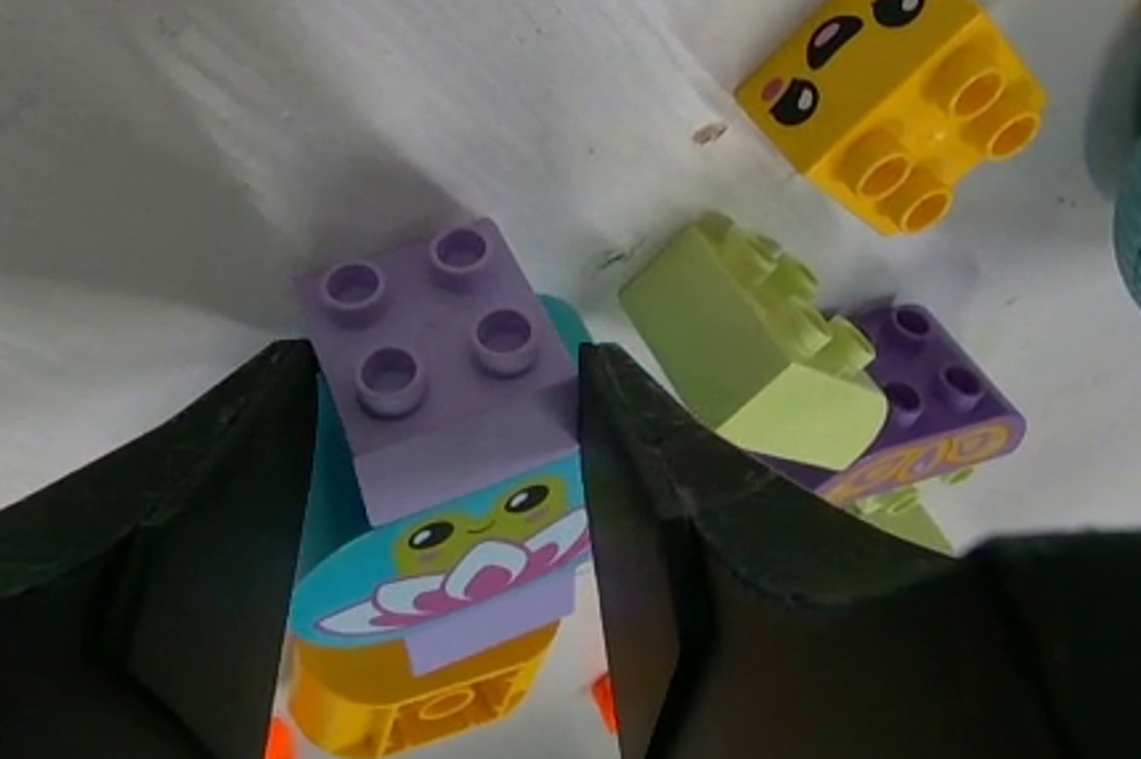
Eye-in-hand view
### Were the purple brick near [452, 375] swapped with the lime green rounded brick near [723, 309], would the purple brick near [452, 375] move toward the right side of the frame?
yes

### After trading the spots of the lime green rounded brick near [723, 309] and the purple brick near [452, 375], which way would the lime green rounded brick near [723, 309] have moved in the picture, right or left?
left

